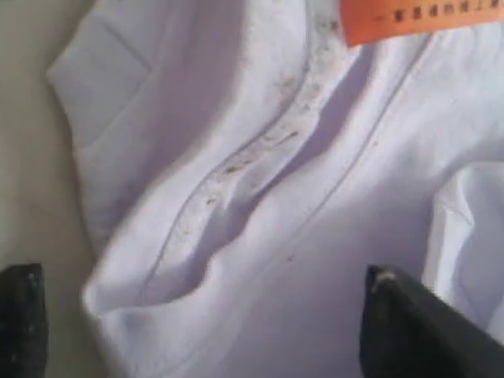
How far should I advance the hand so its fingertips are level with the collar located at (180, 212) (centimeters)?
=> Roughly 2.2 centimeters
